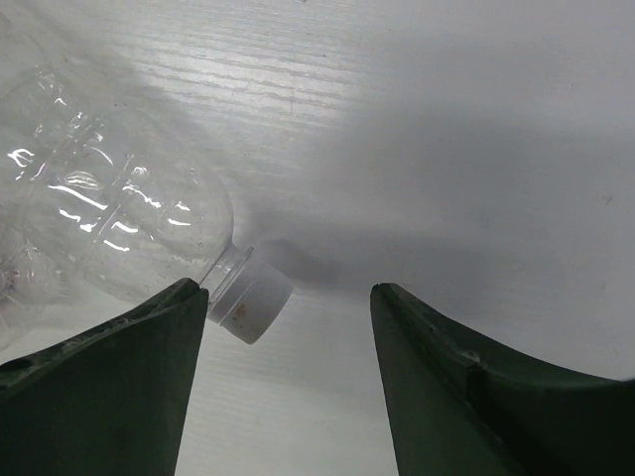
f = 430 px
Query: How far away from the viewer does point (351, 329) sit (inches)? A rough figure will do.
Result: 8
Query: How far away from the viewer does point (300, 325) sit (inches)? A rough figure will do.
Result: 8
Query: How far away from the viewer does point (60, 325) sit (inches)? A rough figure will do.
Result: 8
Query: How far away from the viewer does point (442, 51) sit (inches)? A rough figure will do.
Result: 7
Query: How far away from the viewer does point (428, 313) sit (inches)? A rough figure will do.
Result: 4
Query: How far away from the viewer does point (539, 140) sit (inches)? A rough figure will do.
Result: 7
